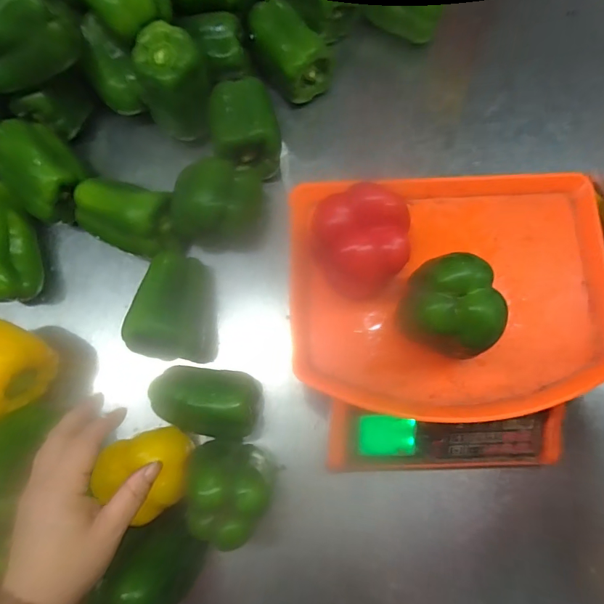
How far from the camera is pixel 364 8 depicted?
1.785 feet

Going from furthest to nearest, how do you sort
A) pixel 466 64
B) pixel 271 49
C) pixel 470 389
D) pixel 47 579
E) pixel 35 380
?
pixel 466 64 → pixel 271 49 → pixel 35 380 → pixel 470 389 → pixel 47 579

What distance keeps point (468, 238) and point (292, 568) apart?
38.7cm

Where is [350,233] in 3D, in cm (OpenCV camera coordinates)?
(3.6, -5.1, 31.0)

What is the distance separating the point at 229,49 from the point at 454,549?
0.618 m

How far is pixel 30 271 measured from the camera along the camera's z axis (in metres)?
0.490

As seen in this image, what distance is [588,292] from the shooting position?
0.382 metres

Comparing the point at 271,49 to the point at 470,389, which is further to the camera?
the point at 271,49

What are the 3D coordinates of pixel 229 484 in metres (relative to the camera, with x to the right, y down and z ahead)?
(-0.061, 0.153, 0.352)

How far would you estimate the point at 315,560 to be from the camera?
44.1 cm

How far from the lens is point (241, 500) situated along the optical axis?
13.79 inches

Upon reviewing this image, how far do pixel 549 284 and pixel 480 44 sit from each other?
0.378m

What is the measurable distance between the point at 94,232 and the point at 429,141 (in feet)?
1.410

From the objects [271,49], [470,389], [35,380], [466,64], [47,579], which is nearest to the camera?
[47,579]

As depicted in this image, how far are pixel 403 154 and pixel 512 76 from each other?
19.0cm

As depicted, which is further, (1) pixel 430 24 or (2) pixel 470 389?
(1) pixel 430 24

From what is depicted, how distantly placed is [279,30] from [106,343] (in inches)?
16.73

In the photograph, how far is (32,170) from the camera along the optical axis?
457mm

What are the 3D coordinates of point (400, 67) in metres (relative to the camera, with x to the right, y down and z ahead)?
(0.130, -0.310, 0.556)

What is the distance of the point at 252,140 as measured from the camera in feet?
1.481

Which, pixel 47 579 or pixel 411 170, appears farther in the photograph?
pixel 411 170

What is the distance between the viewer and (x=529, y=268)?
15.62 inches

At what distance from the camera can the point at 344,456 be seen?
412mm
